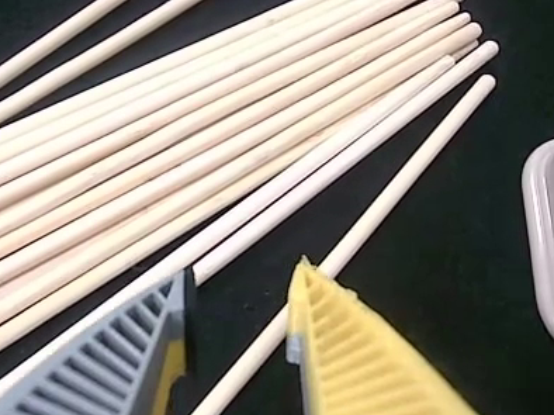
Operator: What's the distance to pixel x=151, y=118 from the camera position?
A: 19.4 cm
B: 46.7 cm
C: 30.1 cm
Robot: A
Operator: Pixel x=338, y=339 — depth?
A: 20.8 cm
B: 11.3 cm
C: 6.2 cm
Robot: B
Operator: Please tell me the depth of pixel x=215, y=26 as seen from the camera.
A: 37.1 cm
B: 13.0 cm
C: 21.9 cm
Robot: C
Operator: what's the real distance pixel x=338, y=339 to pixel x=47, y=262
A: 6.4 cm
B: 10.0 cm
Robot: B
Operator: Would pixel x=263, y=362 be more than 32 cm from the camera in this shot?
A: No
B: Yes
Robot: A
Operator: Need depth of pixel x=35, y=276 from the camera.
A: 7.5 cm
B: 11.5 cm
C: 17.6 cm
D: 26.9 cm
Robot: C
